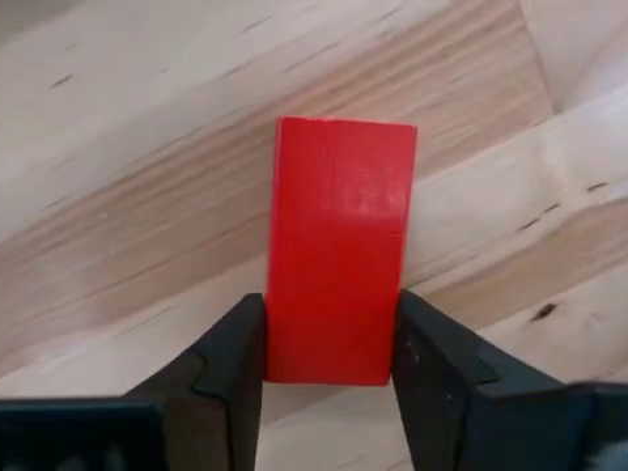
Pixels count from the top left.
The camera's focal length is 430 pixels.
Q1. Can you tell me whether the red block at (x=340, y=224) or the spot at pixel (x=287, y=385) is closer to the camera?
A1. The red block at (x=340, y=224).

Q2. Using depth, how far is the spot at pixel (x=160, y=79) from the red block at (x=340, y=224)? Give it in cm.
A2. 5.8 cm.

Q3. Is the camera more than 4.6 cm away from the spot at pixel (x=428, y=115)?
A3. Yes.

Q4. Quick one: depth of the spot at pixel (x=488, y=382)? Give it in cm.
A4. 6.4 cm.

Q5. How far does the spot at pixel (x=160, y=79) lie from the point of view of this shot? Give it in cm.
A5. 10.3 cm.

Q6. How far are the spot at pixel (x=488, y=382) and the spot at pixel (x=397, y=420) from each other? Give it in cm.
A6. 6.7 cm.

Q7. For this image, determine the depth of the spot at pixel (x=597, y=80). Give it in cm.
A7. 11.7 cm.

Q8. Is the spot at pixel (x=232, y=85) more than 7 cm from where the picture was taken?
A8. Yes.

